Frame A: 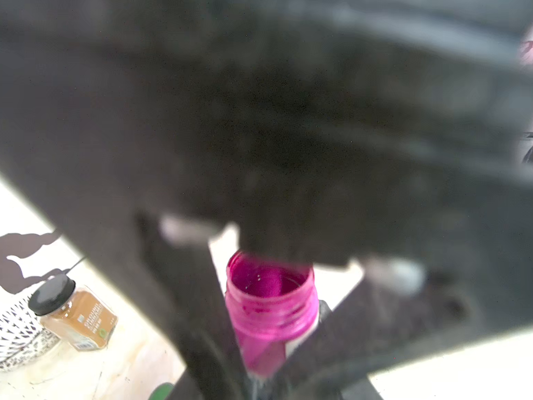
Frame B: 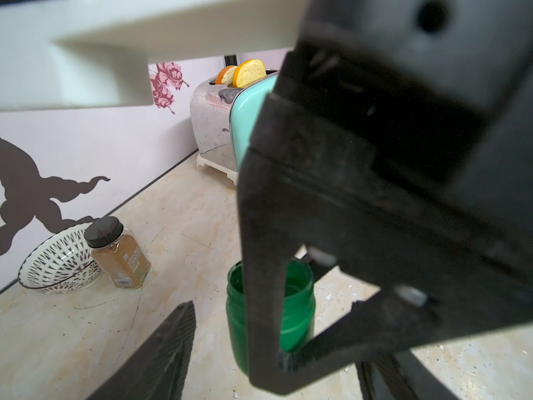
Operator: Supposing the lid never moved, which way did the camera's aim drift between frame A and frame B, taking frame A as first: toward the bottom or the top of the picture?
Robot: the bottom
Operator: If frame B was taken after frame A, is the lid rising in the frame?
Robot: yes
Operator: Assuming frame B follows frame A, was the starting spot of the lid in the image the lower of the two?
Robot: yes
